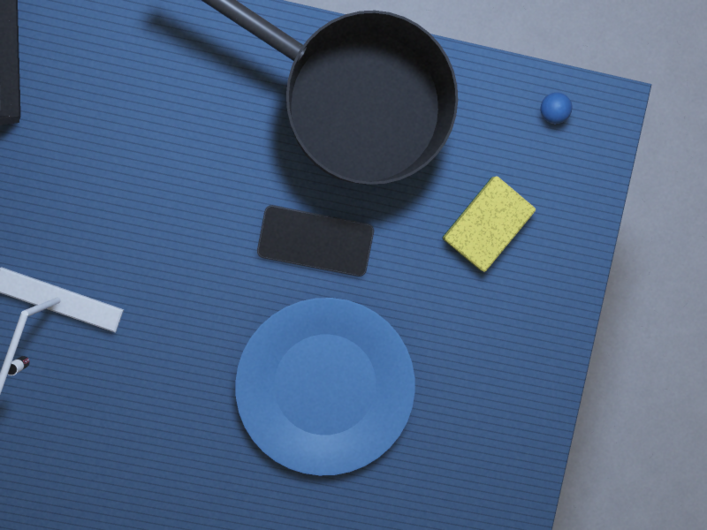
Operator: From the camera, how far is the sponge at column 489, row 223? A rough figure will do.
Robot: 1.2 m
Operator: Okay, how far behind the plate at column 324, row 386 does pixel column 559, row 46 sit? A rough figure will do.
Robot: 0.9 m
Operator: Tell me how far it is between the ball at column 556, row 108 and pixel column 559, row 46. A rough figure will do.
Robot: 1.0 m
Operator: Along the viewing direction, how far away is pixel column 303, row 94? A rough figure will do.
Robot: 1.2 m
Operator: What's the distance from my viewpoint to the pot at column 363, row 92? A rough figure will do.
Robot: 1.2 m
